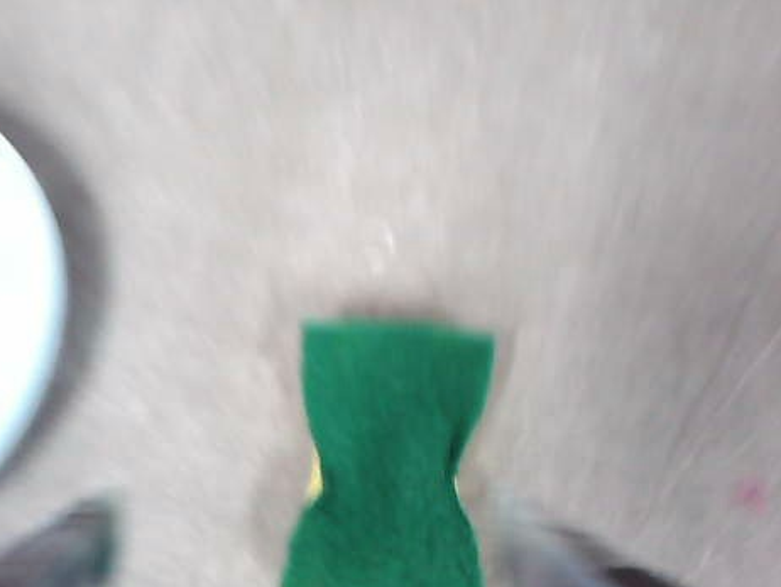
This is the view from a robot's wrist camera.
the green cloth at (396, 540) along-axis offset from the gripper tips - 9.4 centimetres.
the green cloth lateral side relative to the gripper - Right.
